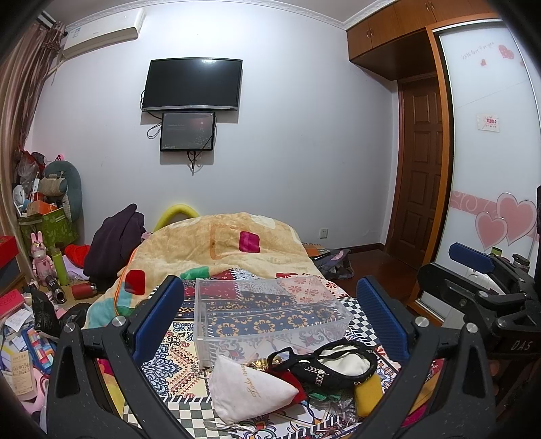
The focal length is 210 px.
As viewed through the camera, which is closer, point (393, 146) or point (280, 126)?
point (280, 126)

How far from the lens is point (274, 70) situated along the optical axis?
4.615ft

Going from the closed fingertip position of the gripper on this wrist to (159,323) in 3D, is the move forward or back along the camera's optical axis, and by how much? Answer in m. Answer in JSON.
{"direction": "back", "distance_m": 0.054}

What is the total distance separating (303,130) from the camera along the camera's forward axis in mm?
1623

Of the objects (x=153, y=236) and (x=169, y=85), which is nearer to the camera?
(x=153, y=236)

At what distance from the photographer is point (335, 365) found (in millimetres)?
222

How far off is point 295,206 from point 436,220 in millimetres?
1146

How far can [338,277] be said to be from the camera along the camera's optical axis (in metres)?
1.573

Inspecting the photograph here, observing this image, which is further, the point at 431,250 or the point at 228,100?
the point at 228,100

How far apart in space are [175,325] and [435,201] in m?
2.113

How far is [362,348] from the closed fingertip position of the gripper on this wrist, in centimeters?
22.5

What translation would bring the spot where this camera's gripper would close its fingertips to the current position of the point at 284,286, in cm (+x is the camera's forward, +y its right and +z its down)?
(30.2, 3.0, 11.3)

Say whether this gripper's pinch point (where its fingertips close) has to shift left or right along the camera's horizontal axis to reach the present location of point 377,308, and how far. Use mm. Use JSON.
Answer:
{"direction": "right", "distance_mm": 52}

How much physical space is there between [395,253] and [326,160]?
4.285 ft

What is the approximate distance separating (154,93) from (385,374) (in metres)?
1.791

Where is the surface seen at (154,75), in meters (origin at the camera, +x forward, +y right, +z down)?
(1.075, -0.850, -1.042)

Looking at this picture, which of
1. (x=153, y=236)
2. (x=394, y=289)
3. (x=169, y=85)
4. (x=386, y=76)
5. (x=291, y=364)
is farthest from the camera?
(x=386, y=76)

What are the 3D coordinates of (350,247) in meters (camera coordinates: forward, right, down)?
(2.124, 0.857, 0.312)

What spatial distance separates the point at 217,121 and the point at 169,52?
77.5 cm

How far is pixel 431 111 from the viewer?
4.542 ft

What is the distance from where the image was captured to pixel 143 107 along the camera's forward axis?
1.127 m

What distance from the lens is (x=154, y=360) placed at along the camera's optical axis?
232 mm

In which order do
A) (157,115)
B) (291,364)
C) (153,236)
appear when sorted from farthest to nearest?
(157,115), (153,236), (291,364)

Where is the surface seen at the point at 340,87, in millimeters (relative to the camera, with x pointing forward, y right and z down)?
(1609, 657, -1237)

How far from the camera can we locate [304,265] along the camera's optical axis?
0.803 metres

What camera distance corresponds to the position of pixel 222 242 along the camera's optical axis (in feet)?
2.549

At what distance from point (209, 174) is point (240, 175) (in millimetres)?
238
